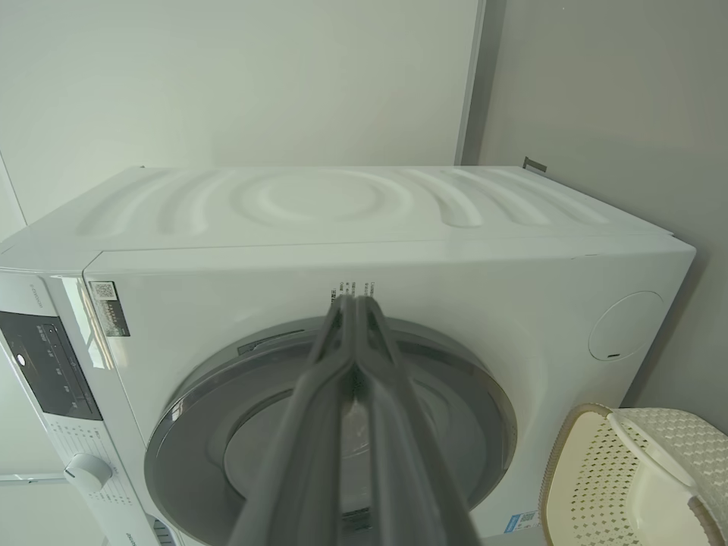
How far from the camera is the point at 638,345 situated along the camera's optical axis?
461mm

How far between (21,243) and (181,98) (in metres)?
0.519

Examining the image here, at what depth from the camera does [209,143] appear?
0.786 m

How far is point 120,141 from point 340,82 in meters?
0.481

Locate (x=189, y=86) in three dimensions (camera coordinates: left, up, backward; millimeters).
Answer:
(356, 381, -730)

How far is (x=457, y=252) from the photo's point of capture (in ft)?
1.246

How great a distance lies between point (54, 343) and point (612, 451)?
2.085ft

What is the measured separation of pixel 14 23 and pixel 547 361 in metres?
1.057

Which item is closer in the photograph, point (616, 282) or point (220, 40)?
point (616, 282)

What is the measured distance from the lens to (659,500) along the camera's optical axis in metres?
0.485

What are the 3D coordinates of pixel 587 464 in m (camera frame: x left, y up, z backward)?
(-0.281, -0.242, -0.486)

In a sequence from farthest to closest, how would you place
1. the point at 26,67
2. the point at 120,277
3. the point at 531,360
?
the point at 26,67
the point at 531,360
the point at 120,277

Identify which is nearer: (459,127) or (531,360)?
(531,360)

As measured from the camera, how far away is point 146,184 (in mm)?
527

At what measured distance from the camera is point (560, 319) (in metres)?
0.419

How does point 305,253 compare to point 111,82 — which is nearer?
point 305,253

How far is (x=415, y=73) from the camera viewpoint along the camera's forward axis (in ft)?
2.636

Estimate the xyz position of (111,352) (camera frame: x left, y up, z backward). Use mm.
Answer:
(248, -78, -349)

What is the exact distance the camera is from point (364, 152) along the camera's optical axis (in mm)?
852

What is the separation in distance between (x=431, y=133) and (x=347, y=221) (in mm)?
512

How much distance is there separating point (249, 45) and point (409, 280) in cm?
64.3

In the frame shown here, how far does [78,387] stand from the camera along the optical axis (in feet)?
1.189

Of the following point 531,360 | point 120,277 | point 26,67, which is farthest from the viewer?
point 26,67
